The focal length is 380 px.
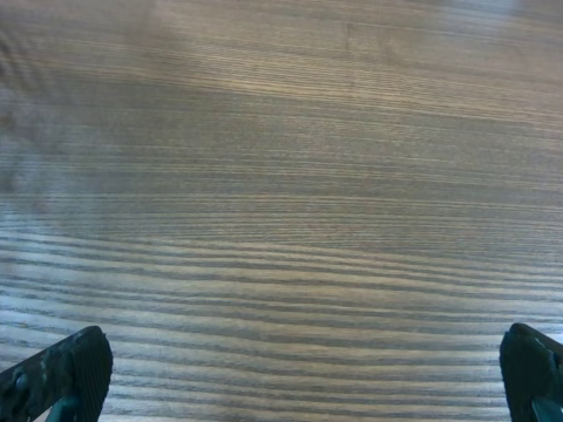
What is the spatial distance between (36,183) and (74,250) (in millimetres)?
50

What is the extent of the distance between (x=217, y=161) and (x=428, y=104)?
0.565 feet

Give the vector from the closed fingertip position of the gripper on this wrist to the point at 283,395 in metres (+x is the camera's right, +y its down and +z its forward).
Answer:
(-0.005, 0.055, 0.087)

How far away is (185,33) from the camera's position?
0.30 m

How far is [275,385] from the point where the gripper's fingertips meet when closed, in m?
0.10

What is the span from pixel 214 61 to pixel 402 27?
17.9 cm

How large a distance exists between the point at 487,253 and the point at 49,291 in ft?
0.81

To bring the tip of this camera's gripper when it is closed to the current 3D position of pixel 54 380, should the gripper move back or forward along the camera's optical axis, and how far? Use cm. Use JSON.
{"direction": "back", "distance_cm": 1.8}

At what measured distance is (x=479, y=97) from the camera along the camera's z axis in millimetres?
304

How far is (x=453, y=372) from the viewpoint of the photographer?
19.3 centimetres

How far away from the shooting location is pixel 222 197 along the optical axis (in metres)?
0.23

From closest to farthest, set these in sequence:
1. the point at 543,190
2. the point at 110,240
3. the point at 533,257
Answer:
the point at 110,240, the point at 533,257, the point at 543,190

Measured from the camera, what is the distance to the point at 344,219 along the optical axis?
23.3 cm

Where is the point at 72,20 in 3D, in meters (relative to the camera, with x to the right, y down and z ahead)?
(-0.158, -0.144, 0.297)

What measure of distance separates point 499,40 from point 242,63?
0.25 m

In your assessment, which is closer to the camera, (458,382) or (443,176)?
(458,382)

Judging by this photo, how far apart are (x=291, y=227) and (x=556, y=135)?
0.779 feet

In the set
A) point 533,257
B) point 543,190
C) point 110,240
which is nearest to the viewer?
point 110,240

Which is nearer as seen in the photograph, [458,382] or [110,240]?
[458,382]

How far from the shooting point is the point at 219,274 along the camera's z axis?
0.684ft

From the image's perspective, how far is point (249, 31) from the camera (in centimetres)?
31.4

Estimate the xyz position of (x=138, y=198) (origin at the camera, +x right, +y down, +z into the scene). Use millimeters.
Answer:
(-82, -7, 227)

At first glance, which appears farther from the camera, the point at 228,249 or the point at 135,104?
the point at 135,104

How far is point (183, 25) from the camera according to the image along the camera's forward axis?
309 millimetres

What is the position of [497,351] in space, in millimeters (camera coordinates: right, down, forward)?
(120, 78, 201)

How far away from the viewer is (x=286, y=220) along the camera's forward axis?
229mm

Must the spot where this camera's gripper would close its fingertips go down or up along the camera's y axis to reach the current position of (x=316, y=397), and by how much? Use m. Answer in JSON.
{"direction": "down", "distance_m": 0.056}
